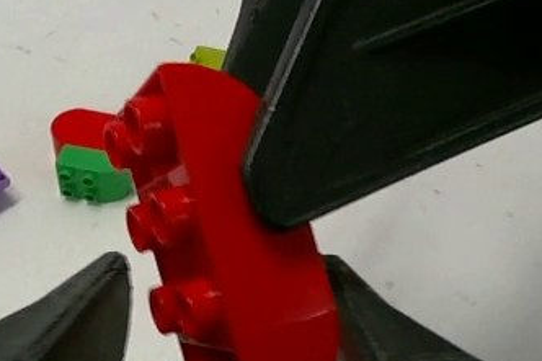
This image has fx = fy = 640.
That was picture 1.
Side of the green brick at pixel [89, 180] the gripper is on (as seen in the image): right
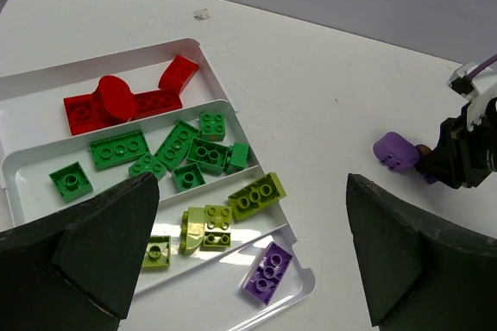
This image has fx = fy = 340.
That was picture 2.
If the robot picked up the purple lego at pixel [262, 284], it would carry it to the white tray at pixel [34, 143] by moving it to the left in the frame.
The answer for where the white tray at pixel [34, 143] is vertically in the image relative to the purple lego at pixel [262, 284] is up.
